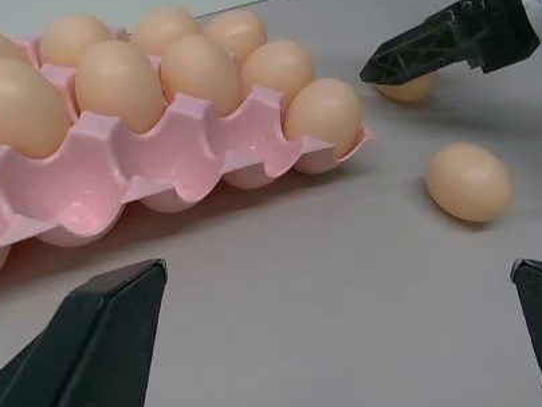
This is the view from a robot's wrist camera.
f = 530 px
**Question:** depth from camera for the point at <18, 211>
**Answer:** 21.8 centimetres or so.

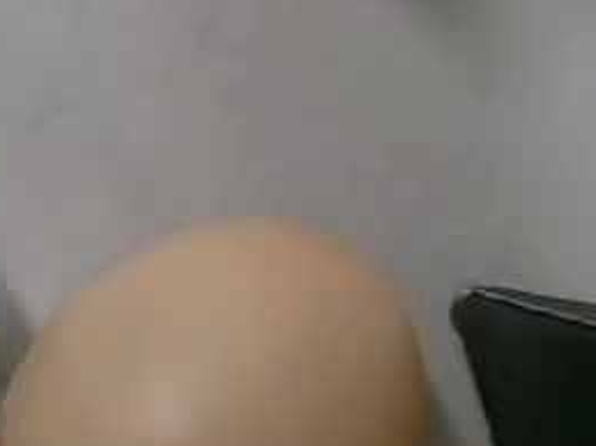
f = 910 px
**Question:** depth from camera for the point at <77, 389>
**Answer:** 8.3 centimetres or so.

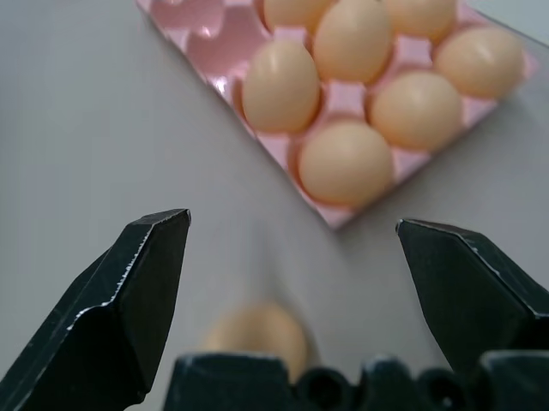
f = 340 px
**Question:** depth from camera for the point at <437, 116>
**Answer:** 14.4 centimetres or so.

